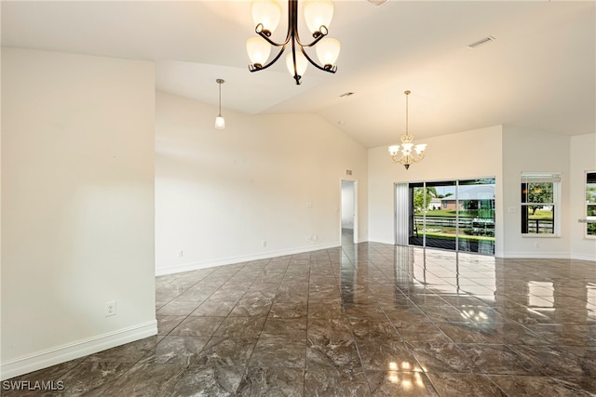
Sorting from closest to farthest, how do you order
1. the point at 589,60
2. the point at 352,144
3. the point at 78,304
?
1. the point at 78,304
2. the point at 589,60
3. the point at 352,144

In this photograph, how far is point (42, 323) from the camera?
2111 millimetres

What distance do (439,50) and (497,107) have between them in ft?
11.2

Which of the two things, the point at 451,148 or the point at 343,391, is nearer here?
the point at 343,391

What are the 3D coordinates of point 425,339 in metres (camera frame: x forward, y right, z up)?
(2.49, 1.28, -1.43)

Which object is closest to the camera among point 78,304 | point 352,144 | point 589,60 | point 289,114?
point 78,304

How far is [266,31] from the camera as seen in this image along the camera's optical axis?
1.61 m

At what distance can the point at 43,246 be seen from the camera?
213 centimetres

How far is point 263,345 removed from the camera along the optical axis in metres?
2.42

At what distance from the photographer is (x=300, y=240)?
6.62 m

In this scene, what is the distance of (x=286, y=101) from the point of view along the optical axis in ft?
16.8

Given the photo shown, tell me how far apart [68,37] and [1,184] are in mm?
1323

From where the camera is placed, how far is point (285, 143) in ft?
21.0

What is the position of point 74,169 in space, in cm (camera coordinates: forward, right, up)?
(226, -204, 26)

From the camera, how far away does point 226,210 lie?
5.39 metres

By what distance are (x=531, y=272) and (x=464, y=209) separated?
2247 mm

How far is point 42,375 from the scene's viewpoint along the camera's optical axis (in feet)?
6.58

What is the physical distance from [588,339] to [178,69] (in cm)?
586

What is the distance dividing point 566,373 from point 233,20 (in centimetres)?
399

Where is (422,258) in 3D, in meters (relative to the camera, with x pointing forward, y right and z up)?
(6.06, 3.05, -1.49)

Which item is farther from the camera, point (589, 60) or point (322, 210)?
point (322, 210)

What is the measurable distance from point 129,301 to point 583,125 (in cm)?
900

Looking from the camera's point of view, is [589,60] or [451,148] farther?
[451,148]
